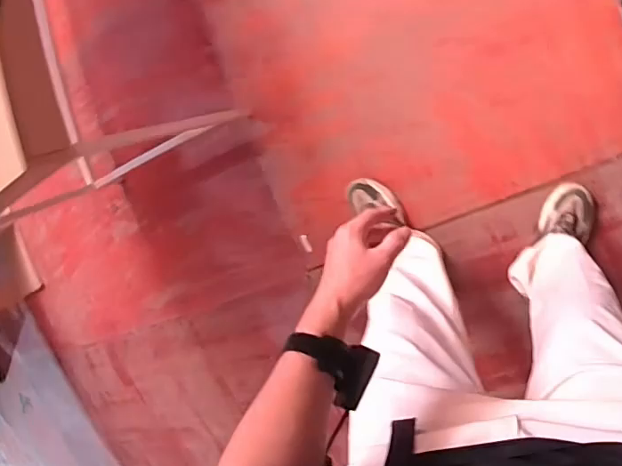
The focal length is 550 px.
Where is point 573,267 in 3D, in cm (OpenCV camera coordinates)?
(44.0, 6.6, 85.7)

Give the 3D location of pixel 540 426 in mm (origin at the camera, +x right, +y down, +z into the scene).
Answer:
(231, 216, 530)

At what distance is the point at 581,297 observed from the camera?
2.454ft

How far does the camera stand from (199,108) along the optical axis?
1.49 metres

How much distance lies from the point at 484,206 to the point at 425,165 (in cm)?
17.1

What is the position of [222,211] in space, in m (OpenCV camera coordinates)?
(-0.253, -0.055, 1.558)

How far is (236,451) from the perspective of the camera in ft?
1.45

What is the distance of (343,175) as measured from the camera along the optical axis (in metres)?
1.36

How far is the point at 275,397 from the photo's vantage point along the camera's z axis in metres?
0.47

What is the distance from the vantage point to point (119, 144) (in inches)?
64.83

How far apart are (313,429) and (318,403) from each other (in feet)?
0.10

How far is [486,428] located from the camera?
56.4 centimetres

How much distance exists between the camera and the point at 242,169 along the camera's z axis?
1.50m

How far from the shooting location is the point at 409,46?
1.22 m
